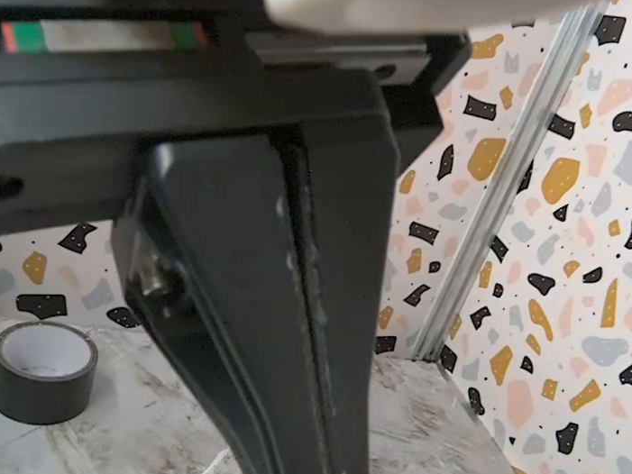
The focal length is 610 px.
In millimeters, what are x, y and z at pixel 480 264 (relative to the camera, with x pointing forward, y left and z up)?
(940, -261, -43)

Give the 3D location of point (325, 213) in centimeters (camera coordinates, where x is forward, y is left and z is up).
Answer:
(10.7, -0.2, 0.3)

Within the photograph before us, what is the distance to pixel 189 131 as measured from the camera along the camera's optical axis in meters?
0.097

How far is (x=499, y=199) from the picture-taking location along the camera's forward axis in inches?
35.65

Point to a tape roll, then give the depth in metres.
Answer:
[41,389], 0.571 metres

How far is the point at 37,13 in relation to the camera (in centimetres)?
9.6

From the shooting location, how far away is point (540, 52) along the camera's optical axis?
0.846 metres

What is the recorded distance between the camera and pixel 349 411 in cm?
10.8

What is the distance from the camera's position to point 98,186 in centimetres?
10.4

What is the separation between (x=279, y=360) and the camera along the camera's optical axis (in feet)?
0.334

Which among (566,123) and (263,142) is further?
(566,123)

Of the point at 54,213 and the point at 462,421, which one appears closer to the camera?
the point at 54,213

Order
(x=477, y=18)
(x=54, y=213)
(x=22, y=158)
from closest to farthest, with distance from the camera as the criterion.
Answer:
(x=477, y=18)
(x=22, y=158)
(x=54, y=213)

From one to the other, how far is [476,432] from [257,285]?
0.804m

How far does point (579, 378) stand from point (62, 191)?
0.759 m

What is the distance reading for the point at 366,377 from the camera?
0.360 feet

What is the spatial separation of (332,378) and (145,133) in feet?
0.160

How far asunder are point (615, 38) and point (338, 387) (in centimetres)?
83.0
